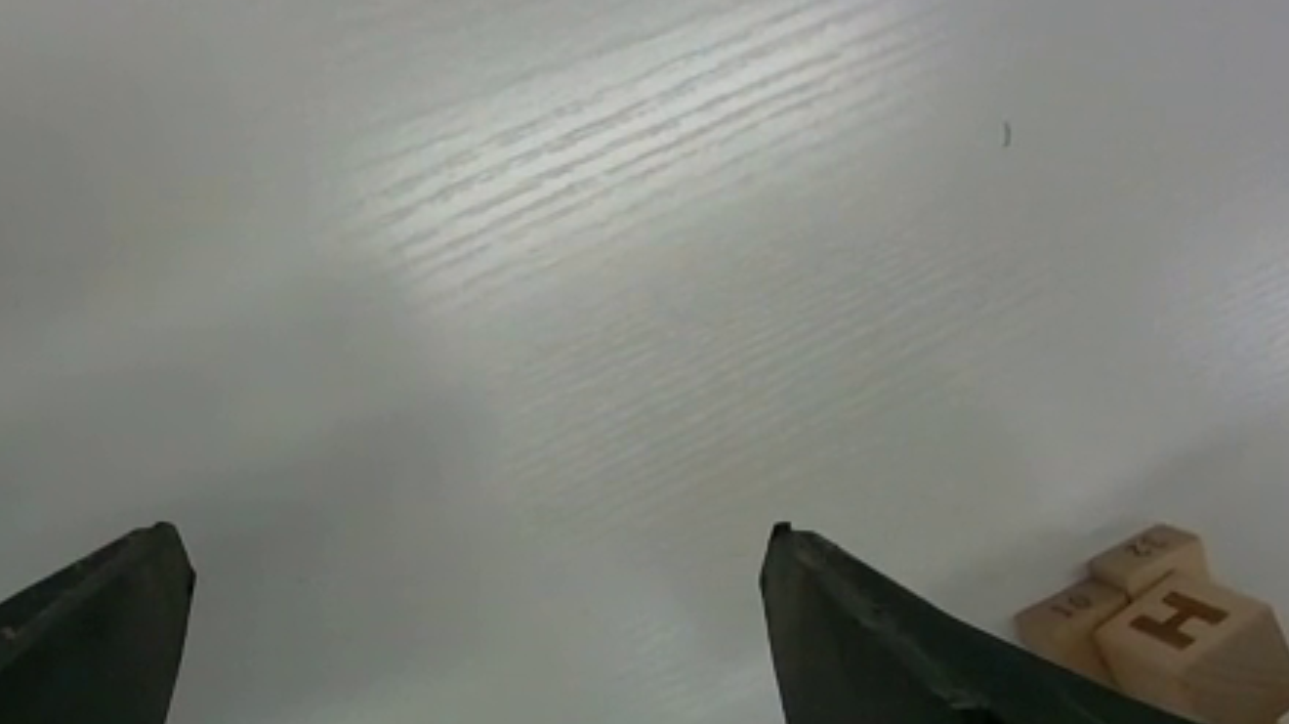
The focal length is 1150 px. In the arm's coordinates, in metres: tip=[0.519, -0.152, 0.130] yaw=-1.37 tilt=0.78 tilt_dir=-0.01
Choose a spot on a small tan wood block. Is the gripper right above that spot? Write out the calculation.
Small tan wood block: at (1202, 652)
Going straight down, the gripper lands at: (385, 441)
Gap right in the image ≈ 0.189 m
Gap up in the image ≈ -0.053 m
Image right, in the arm's axes = (cos(yaw), sin(yaw)) = (cos(-1.37), sin(-1.37)) = (0.199, -0.980)
Image up, in the arm's axes = (-sin(yaw), cos(yaw)) = (0.980, 0.199)
Move = gap right × image right + gap up × image up = 0.189 × (0.199, -0.980) + (-0.053) × (0.980, 0.199) = (-0.014, -0.196) m
New position = tip + move = (0.519, -0.152) + (-0.014, -0.196) = (0.505, -0.348) m
Length of the move = √((-0.014)² + (-0.196)²) = 0.196 m
Lined up (within 0.02 m)? 0.196 ≥ 0.02, so no
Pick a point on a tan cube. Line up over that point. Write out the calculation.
Tan cube: at (1138, 564)
Going straight down, the gripper lands at: (385, 441)
Gap right in the image ≈ 0.197 m
Gap up in the image ≈ -0.039 m
Image right, in the arm's axes = (cos(yaw), sin(yaw)) = (cos(-1.37), sin(-1.37)) = (0.199, -0.980)
Image up, in the arm's axes = (-sin(yaw), cos(yaw)) = (0.980, 0.199)
Move = gap right × image right + gap up × image up = 0.197 × (0.199, -0.980) + (-0.039) × (0.980, 0.199) = (0.001, -0.201) m
New position = tip + move = (0.519, -0.152) + (0.001, -0.201) = (0.520, -0.353) m
Length of the move = √(0.001² + (-0.201)²) = 0.201 m
Lined up to begin with (within 0.02 m)? 0.201 ≥ 0.02, so no
